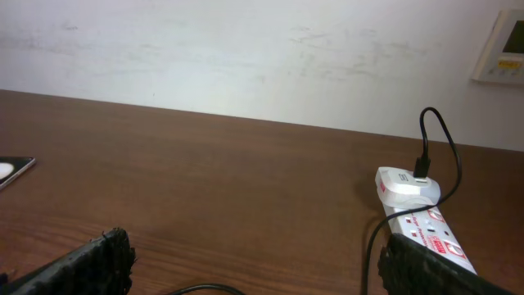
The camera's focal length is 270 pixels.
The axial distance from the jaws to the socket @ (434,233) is 6.5 inches.
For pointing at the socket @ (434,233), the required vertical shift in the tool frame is down.
